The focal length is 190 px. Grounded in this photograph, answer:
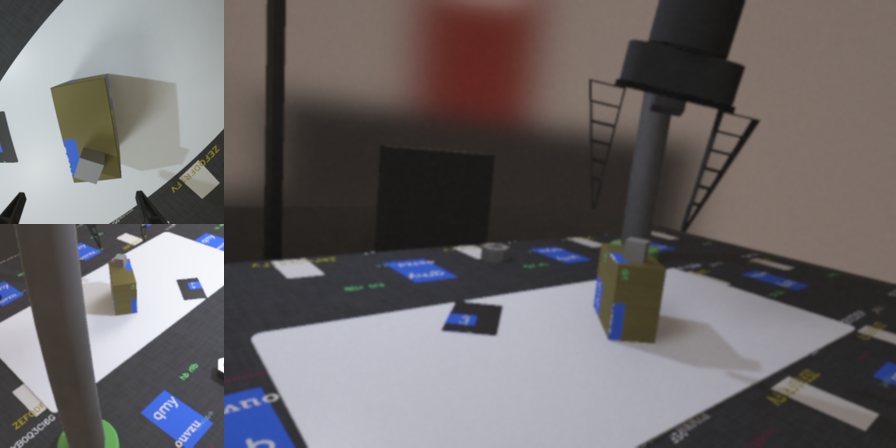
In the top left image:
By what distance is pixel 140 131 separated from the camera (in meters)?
0.252

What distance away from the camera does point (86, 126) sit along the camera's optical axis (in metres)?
0.166

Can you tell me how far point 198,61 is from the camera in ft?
0.748

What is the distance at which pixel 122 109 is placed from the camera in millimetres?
244

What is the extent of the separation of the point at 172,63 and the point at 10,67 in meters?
0.217

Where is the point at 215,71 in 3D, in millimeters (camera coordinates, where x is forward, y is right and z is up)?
(231, 145, 56)

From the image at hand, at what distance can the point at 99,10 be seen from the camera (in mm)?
213

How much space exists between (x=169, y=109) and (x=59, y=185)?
0.659ft

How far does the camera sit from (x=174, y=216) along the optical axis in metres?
0.295

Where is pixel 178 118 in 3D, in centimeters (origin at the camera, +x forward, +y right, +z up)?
(24.7, 9.2, -0.9)

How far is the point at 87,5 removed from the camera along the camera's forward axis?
211mm

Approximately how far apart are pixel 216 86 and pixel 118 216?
258 millimetres

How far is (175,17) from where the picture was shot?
0.214 metres

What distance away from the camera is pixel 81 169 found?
0.153 m

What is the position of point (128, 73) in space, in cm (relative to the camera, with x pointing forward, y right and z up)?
(23.3, 2.1, 4.9)
